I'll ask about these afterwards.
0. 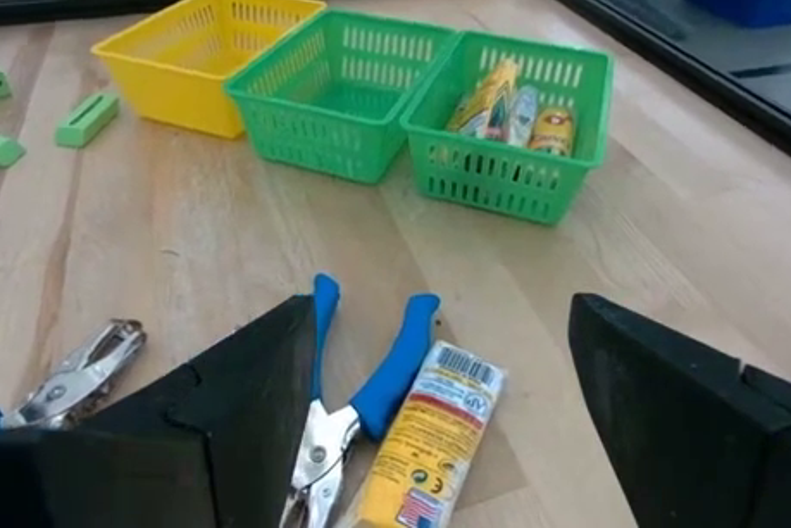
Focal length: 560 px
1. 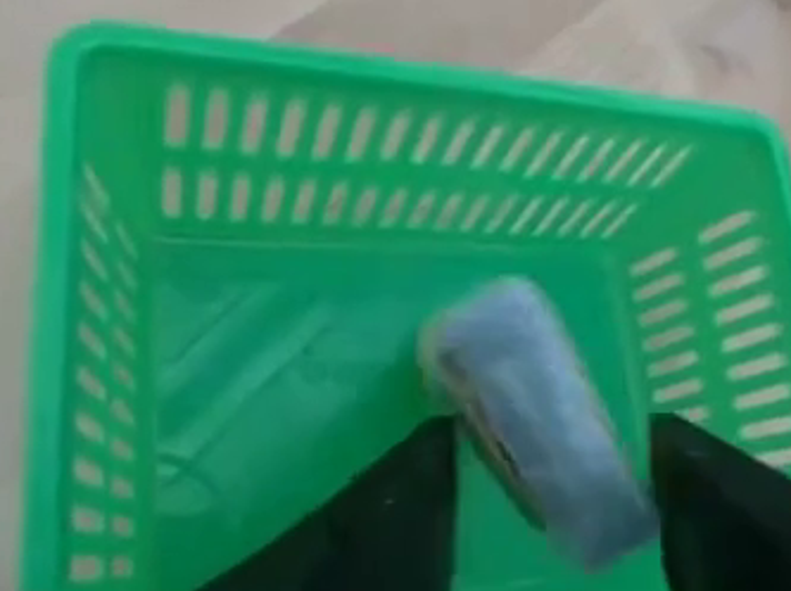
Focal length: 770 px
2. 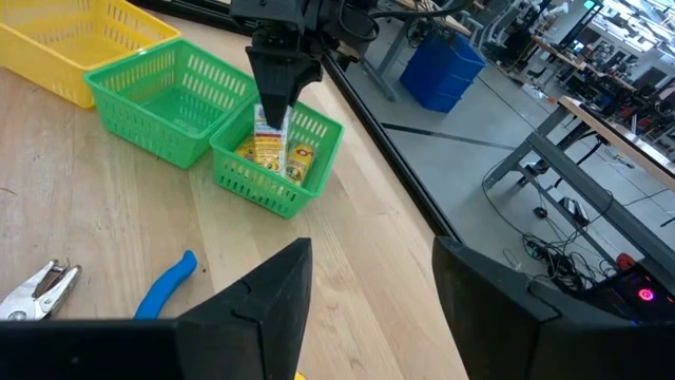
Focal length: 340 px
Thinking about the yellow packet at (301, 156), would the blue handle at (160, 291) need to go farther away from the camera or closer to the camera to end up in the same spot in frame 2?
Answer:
farther
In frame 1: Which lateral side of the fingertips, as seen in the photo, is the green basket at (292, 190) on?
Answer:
left
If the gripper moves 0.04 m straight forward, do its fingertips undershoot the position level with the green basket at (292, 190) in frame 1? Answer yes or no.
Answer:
yes
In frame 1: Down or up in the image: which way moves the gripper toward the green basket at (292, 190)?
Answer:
up
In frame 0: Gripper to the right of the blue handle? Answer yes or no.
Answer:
yes
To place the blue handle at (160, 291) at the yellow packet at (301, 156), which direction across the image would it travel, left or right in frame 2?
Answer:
right
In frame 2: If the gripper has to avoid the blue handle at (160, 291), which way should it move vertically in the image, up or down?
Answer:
up
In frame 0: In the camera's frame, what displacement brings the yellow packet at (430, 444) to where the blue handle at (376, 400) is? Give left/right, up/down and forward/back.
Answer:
0.021 m to the left / 0.011 m up / 0.017 m forward
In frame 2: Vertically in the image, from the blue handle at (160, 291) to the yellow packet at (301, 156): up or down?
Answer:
up
